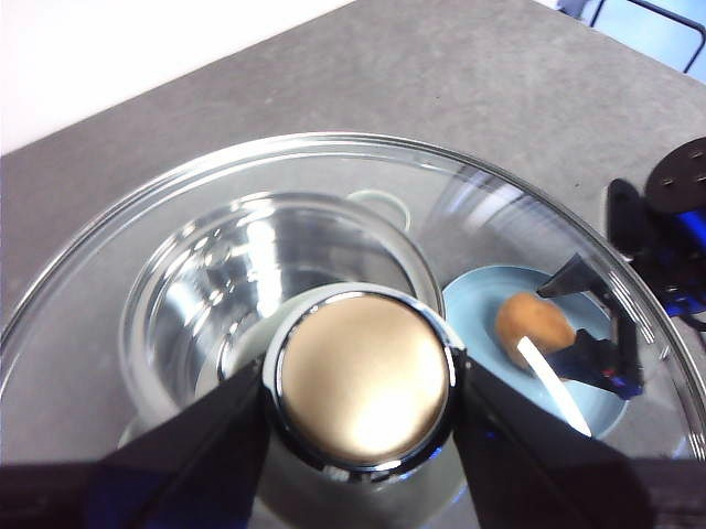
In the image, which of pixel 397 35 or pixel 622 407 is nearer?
pixel 622 407

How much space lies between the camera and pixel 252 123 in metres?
0.71

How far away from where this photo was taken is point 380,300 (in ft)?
0.37

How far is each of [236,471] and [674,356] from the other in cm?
14.7

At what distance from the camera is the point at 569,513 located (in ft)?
0.23

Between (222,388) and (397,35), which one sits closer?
(222,388)

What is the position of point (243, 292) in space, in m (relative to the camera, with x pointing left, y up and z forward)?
(0.045, -0.010, 0.191)

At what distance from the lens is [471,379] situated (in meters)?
0.11

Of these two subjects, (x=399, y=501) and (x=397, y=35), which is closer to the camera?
(x=399, y=501)

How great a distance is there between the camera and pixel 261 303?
19.1 cm

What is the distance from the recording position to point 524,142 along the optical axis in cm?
71.4

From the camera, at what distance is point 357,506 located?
118mm

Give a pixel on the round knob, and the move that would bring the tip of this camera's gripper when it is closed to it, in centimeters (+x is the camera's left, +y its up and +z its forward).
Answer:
[363, 378], offset (-0.1, 0.3, -2.8)

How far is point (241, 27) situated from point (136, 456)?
84.4cm

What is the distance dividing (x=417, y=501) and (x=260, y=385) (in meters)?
0.05

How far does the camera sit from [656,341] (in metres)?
0.17

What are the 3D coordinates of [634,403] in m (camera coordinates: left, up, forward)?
(-0.268, -0.136, 0.494)

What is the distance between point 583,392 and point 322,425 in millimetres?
458

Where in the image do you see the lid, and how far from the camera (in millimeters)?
(519,220), 200 millimeters
